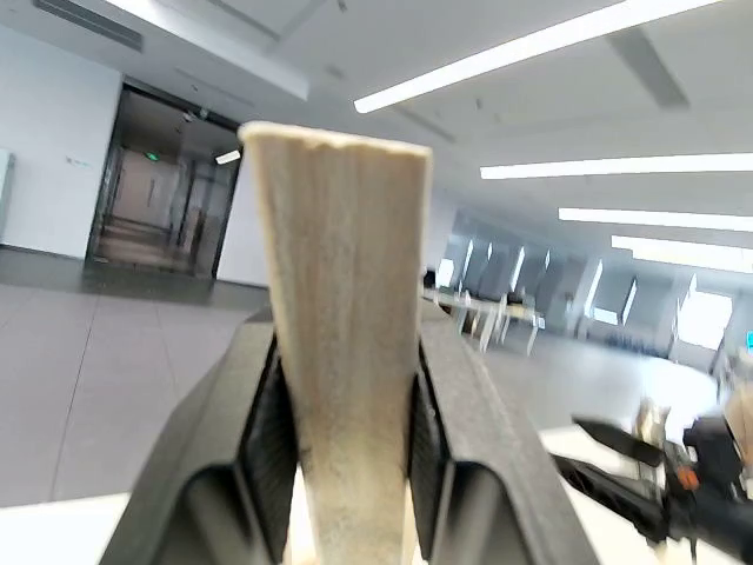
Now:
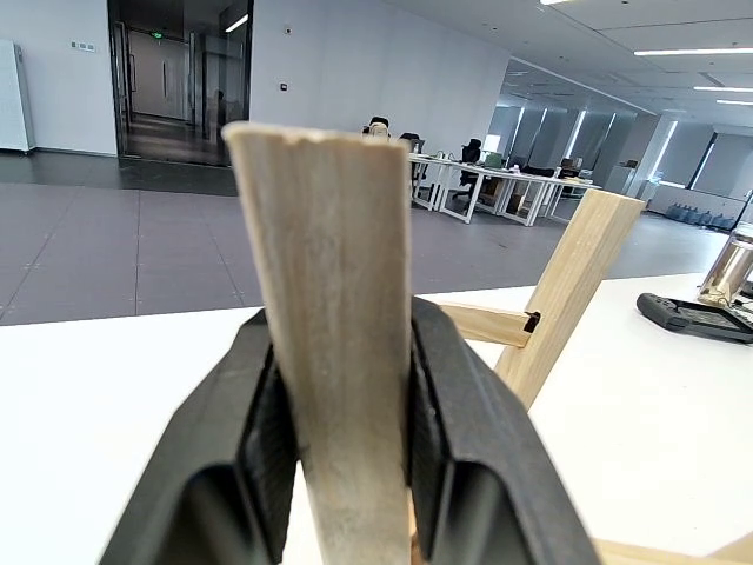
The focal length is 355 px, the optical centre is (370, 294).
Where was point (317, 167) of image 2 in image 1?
moved
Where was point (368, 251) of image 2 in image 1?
moved
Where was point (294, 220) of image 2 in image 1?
moved
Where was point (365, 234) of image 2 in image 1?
moved
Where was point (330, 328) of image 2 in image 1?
moved
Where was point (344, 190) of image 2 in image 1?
moved
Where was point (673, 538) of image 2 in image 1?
out of view
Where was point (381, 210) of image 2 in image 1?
moved
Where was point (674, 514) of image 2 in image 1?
out of view
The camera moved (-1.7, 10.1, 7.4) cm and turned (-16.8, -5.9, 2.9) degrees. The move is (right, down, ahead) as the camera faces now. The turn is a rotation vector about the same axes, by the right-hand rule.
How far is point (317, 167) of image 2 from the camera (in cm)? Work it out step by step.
In image 1: it moved, so can't triangulate
Depth ≈ 5.4 cm
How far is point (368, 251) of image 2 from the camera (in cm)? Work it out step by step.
In image 1: it moved, so can't triangulate
Depth ≈ 5.7 cm
